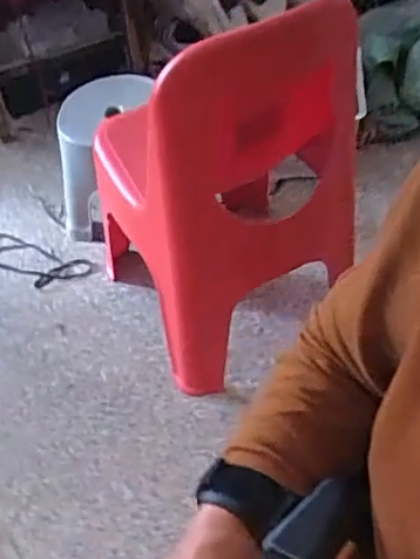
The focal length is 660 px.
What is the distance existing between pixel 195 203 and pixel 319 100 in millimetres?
223

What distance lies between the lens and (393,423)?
1.146 feet

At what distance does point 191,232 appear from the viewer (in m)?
1.004

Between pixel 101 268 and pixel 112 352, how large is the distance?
0.219m

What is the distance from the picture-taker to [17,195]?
58.88 inches

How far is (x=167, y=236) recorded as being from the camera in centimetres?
101.8

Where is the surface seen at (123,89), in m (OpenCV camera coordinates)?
(-0.173, -0.373, 1.352)

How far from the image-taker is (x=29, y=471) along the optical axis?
1.038m

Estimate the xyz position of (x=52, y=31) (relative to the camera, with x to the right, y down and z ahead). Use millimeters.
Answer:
(-389, -603, 1671)

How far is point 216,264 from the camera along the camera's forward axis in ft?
3.404

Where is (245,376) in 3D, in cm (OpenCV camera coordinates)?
(6.2, 17.0, 114.0)

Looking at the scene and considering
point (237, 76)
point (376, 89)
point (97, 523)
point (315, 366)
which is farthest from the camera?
point (376, 89)

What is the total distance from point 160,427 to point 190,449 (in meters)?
0.066

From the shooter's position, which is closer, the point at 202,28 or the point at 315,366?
the point at 315,366

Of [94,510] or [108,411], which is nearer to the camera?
[94,510]

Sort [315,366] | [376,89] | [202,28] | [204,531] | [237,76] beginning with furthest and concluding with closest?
1. [202,28]
2. [376,89]
3. [237,76]
4. [315,366]
5. [204,531]

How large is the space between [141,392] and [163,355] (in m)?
0.086

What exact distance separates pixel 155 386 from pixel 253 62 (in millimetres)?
562

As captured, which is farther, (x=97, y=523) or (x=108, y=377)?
(x=108, y=377)

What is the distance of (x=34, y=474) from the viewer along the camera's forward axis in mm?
1037

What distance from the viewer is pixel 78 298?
1295 millimetres

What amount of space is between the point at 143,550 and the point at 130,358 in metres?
0.364

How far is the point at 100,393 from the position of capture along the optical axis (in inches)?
44.74
